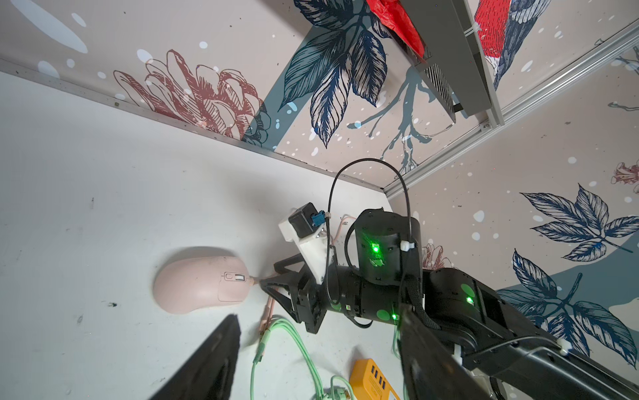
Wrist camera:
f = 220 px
Looking through the camera, the spot at (529,250) is about six hundred twenty-eight millimetres away.
In this image, the depth of the spot at (438,286) is roughly two hundred fifty-seven millimetres.
In camera coordinates, the spot at (466,120) has a depth of seven hundred one millimetres.
In camera coordinates, the spot at (110,329) has a depth of two hundred eighteen millimetres.
